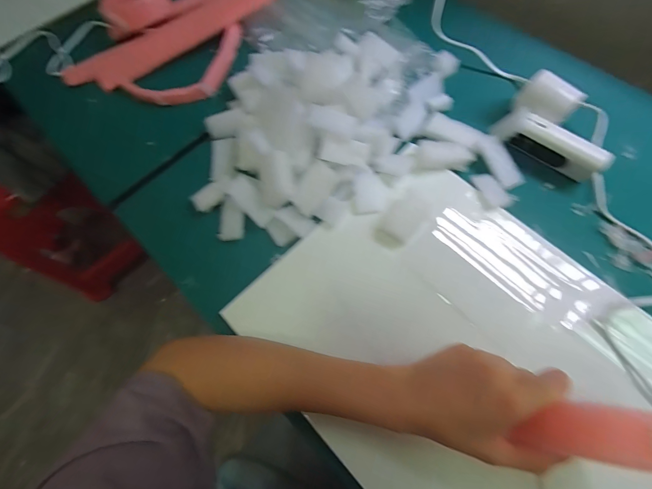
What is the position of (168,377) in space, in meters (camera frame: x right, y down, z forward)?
(-0.127, 0.108, 0.245)

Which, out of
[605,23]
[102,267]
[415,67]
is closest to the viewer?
[415,67]

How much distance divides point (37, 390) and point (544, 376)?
1.512 metres

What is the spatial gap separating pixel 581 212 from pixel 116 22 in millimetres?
644

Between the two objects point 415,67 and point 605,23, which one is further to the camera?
point 605,23

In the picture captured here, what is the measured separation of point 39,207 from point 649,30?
1.270 meters

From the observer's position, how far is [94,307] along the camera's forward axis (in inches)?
42.93

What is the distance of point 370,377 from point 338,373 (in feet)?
0.086

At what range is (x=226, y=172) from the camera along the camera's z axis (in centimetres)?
36.3

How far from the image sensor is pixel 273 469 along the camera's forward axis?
37.7cm

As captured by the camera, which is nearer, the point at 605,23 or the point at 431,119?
the point at 431,119

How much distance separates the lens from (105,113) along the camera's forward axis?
44.1 cm

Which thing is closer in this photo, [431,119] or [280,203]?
[280,203]

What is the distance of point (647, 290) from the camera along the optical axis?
0.990 feet

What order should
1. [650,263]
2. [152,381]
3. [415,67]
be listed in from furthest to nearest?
[415,67], [650,263], [152,381]

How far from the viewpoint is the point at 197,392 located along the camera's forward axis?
247mm

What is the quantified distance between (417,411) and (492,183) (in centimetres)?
26.3

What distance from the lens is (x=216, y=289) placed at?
0.330 m

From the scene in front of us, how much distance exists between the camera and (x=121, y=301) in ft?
3.726

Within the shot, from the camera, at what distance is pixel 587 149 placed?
326 mm

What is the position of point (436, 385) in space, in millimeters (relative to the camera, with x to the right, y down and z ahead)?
(79, 101, 217)

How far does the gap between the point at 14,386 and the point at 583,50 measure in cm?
179.8

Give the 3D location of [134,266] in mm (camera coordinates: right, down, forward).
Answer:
(-706, 82, 1111)
